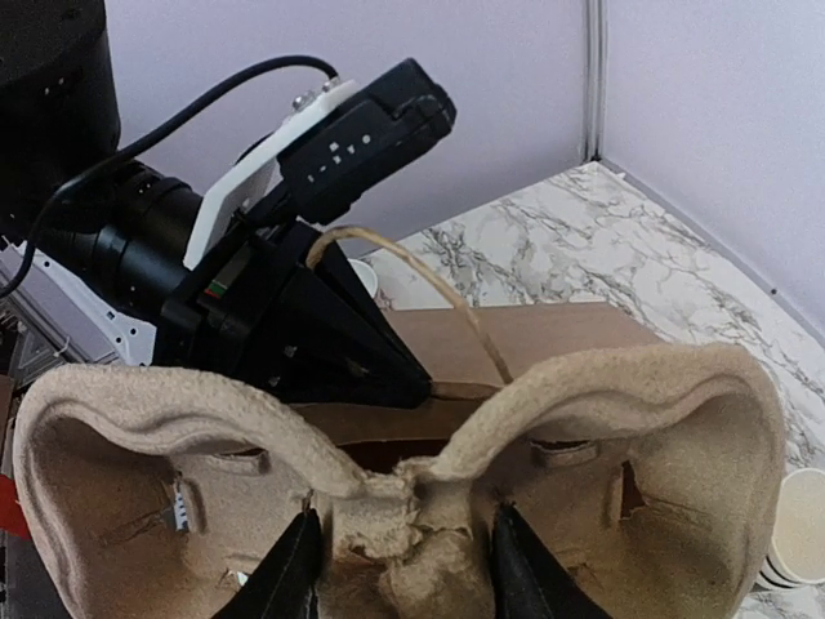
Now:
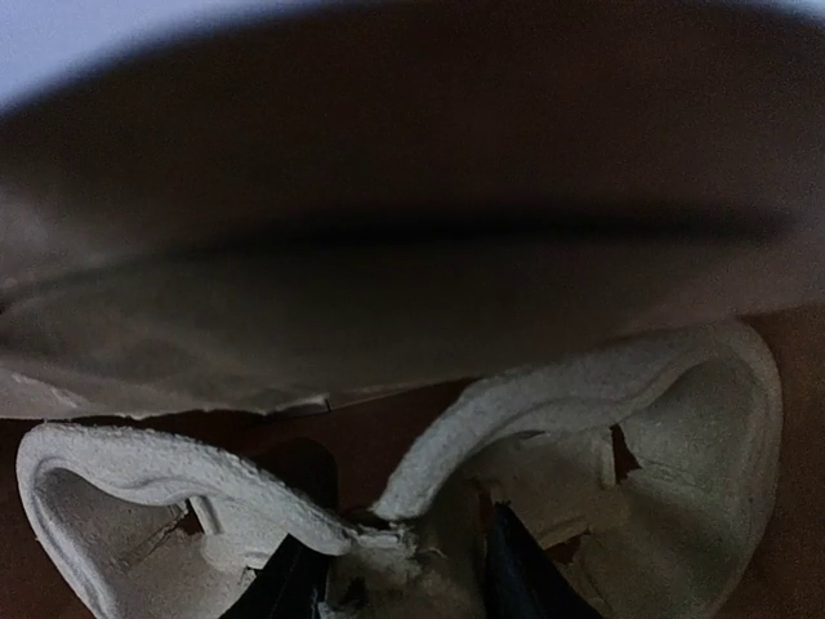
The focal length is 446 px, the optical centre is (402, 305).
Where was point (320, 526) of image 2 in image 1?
moved
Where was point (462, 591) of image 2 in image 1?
moved
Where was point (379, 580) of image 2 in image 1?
moved
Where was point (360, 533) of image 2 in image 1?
moved
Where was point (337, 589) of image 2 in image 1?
moved
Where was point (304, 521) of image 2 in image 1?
moved
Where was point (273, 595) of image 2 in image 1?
on the gripper
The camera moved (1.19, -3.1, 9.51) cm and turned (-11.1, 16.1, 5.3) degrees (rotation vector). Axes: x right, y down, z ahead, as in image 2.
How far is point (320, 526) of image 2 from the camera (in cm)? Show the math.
In image 1: it moved, so can't triangulate
Depth by eye ~ 7.0 cm
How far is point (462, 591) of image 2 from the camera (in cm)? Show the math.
In image 1: it moved, so can't triangulate
Depth by eye ~ 7.2 cm
